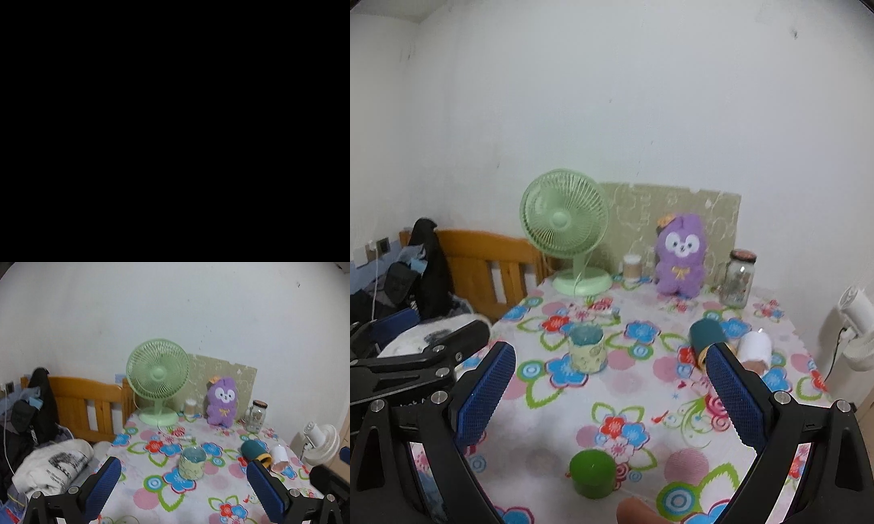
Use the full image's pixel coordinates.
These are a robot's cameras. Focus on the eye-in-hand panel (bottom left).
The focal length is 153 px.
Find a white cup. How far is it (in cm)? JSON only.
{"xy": [279, 457], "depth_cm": 38.4}
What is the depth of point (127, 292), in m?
0.507
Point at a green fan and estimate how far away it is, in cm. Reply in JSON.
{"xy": [157, 380], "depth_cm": 47.3}
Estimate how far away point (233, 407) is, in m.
0.649
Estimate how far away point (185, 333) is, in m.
0.606
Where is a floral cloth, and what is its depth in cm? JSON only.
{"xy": [156, 509], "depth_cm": 26.4}
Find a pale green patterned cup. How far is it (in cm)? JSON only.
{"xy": [193, 463], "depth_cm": 32.9}
